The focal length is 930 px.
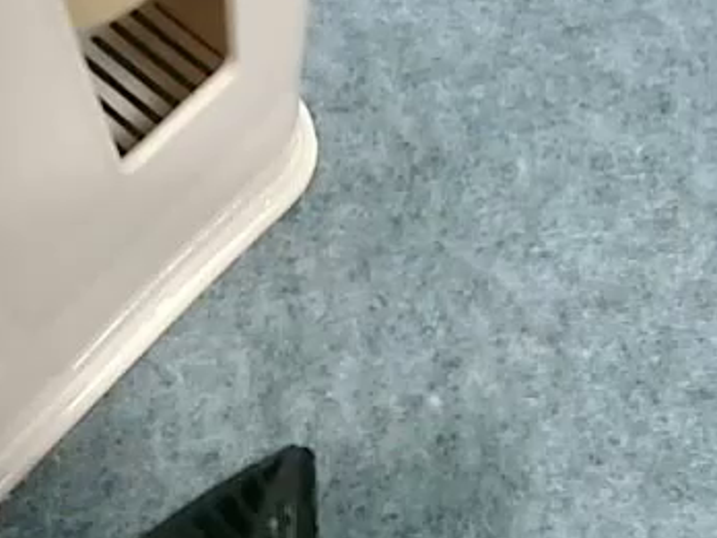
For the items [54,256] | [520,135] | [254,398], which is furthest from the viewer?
[520,135]

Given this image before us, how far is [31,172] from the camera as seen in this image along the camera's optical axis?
0.106m

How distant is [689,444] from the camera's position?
0.170m

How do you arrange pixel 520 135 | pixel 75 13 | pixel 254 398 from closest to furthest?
pixel 75 13
pixel 254 398
pixel 520 135

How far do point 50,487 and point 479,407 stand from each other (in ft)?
0.248

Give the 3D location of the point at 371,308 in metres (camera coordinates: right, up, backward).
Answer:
(0.003, -0.007, -0.173)

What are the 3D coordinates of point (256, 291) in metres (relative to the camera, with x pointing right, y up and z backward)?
(-0.019, -0.004, -0.172)

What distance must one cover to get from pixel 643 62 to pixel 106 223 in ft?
0.401

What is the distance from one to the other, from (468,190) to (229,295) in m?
0.051

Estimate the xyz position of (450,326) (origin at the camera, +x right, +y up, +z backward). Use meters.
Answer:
(0.017, -0.011, -0.173)

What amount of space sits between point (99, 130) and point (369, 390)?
0.246 ft

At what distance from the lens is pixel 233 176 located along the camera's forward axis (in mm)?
158

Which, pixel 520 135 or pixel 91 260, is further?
pixel 520 135

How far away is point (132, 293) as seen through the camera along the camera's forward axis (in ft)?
0.515

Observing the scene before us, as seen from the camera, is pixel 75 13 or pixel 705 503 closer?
pixel 75 13

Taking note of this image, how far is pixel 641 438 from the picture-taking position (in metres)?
0.169

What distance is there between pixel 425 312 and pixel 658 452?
0.050 m

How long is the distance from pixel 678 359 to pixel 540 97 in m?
0.060

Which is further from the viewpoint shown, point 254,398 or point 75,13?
point 254,398

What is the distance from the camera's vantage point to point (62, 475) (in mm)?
158

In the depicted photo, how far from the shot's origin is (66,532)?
0.508ft

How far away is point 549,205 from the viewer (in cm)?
18.3

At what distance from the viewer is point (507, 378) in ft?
0.559
